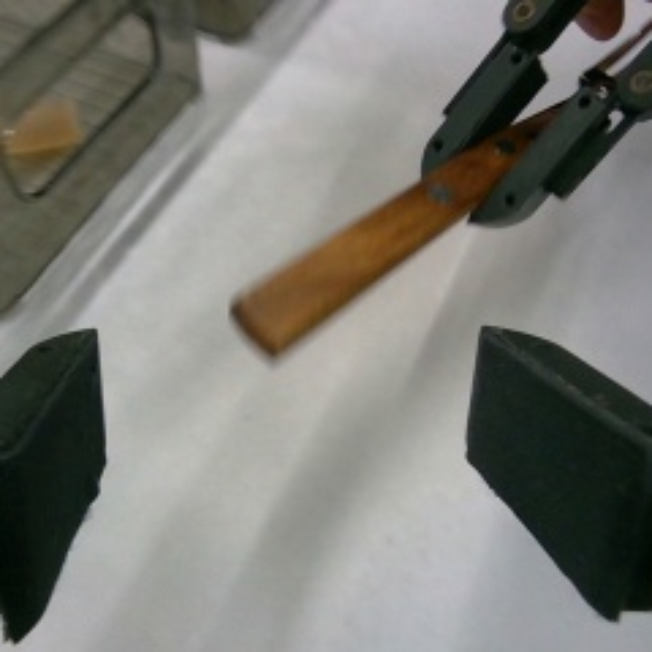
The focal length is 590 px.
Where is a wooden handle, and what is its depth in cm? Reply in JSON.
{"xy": [292, 302], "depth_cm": 12.6}
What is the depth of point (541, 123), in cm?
16.1
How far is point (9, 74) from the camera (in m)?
0.169
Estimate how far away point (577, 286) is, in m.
0.211
